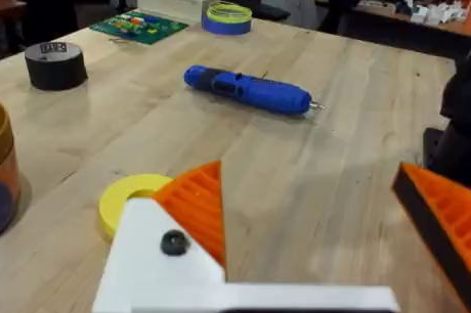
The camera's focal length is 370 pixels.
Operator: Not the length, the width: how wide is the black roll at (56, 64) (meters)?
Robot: I'd say 0.082 m.
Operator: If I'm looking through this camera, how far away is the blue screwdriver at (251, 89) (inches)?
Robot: Close to 22.2 in.
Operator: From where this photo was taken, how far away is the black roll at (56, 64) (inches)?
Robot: About 22.1 in from the camera.
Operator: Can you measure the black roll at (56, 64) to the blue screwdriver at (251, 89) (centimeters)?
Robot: 29.5 cm
